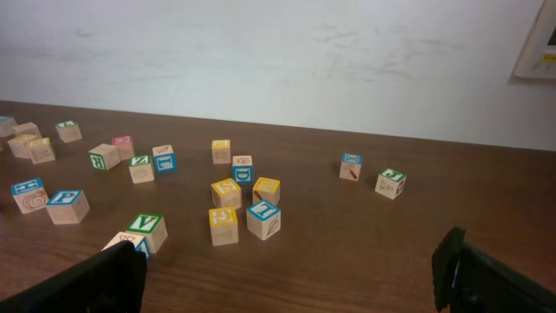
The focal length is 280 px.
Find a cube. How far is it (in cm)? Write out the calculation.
Position in the image: (29, 195)
Opposite edges: (25, 181), (35, 210)
Span in pixels = √((35 - 25)² + (210 - 181)²) = 31 px
Actual span ≈ 4.0 cm
Distance = focal length · actual span / span in pixels = 280 · 4.0 / 31 = 36.1 cm
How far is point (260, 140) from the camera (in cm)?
57.3
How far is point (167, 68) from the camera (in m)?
0.620
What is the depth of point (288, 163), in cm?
49.6
